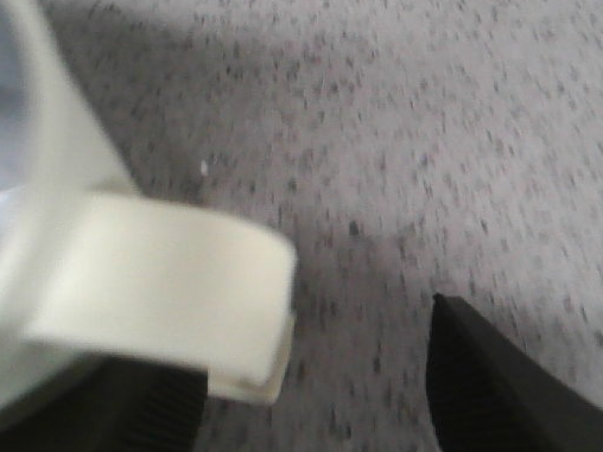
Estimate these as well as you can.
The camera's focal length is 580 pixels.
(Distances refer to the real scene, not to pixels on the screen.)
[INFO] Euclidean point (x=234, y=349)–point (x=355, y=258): 3.6 in.
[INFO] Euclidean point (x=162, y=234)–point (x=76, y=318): 0.5 in.
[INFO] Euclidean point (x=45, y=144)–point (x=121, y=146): 4.0 in.
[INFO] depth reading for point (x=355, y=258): 6.3 in.
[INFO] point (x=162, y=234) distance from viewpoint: 3.0 in.
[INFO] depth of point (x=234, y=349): 2.9 in.
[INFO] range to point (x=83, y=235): 2.9 in.
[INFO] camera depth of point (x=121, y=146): 6.8 in.
